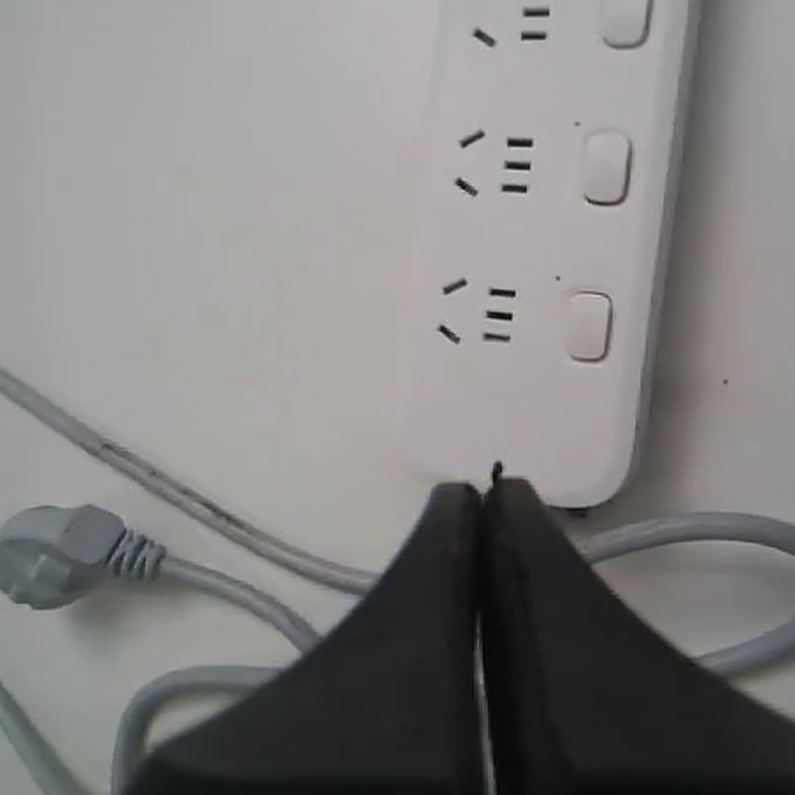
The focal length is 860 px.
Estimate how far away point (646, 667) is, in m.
0.074
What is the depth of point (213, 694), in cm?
29.6
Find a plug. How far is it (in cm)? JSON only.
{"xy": [50, 555], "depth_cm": 28.1}
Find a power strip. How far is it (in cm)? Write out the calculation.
Position in the image: (532, 230)
Opposite edges: (420, 211), (669, 241)
Apparent span = √((669 − 420)² + (241 − 211)²) = 251 px
Real span ≈ 6.9 cm
Depth = focal length × real span / apparent span = 860 × 6.9 / 251 = 23.6 cm
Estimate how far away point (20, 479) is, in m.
0.325
